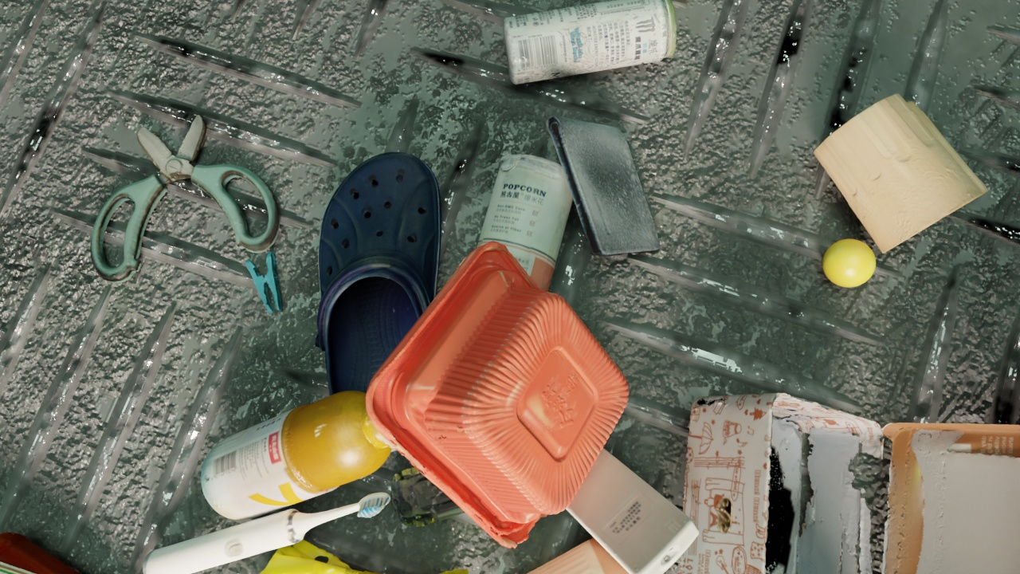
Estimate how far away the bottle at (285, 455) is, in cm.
55.1
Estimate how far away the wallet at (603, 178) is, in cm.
60.8
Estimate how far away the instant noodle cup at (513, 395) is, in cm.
51.8
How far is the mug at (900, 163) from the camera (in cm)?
61.0
